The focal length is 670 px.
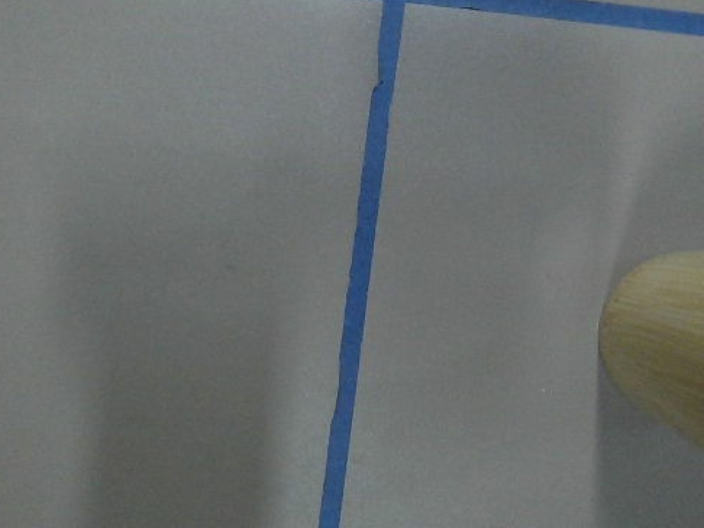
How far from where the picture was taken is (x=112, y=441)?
1.074ft

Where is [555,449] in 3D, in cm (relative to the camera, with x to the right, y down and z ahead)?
(9.9, 9.0, 32.3)

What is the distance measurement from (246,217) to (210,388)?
0.09 meters

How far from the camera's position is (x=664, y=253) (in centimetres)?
31.7

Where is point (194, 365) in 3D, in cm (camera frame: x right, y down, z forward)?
(-7.6, 4.9, 32.5)

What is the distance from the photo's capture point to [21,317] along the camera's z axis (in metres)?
0.33

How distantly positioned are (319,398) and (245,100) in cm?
14.7

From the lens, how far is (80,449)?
328mm

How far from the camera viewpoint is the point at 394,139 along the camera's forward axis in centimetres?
31.8

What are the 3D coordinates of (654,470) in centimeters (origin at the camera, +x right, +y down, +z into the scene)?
(14.6, 10.0, 32.2)

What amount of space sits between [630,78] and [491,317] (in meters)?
0.13

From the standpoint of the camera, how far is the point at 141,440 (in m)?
0.33

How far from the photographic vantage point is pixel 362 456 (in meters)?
0.33

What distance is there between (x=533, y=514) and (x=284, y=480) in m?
0.12

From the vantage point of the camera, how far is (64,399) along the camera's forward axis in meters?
0.33

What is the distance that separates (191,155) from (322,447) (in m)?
0.15

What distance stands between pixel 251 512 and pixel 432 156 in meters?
0.19

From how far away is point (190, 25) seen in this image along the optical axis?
12.50 inches
